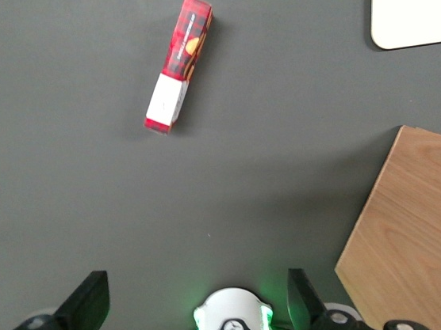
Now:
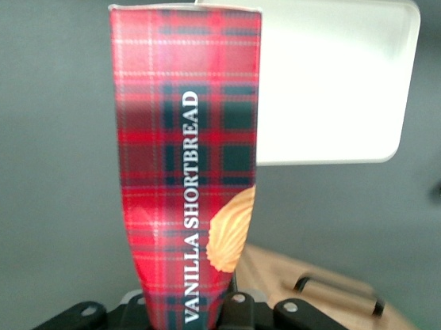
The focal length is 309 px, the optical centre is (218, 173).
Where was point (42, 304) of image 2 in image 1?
[244, 187]
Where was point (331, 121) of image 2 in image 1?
out of view
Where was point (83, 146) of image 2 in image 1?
[279, 43]
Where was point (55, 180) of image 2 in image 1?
[257, 75]
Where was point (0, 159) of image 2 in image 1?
[216, 61]
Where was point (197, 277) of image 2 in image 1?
out of view
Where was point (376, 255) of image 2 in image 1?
out of view
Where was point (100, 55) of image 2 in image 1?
out of view
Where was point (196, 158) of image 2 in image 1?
out of view
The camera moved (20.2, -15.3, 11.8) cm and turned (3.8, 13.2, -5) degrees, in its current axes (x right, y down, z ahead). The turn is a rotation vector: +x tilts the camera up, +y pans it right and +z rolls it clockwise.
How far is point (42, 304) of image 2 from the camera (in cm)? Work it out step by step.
Same point in image 1: (244, 187)
Lens distortion: small
Without the rotation = (244, 187) rotated by (-3.8, -13.2, 5) degrees = (170, 207)
Parallax in x = 170 - 42 = 128 px
Pixels from centre = 170 - 218 = -48 px
Depth = (focal length * move right - pixels from centre * move ahead) / parallax = (309 * 20.2 - (-48) * 11.8) / 128 = (6241.8 - (-566.4)) / 128 = 6808.2 / 128 = 53.2 cm
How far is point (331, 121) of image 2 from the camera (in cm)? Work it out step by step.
Same point in image 1: out of view, so can't triangulate
Estimated depth ≈ 52.9 cm
